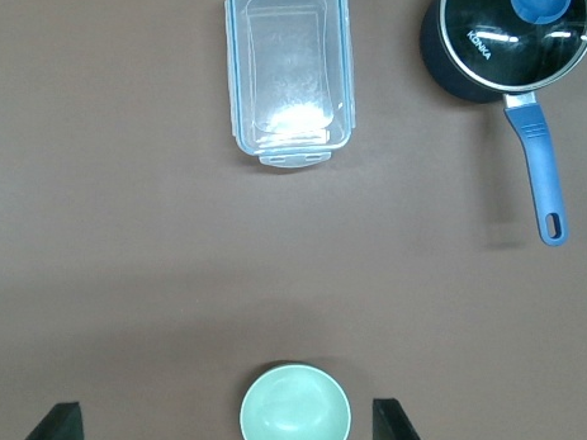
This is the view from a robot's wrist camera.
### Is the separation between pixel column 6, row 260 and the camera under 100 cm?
Yes

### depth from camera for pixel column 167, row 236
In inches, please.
24.6 in

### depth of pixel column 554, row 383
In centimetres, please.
66.2 cm

